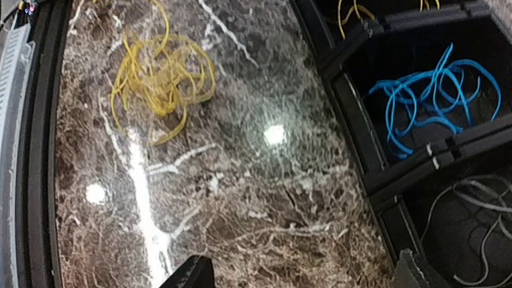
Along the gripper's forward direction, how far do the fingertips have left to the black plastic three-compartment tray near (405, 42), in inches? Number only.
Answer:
9
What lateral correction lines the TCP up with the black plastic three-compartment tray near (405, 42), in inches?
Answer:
right by 3
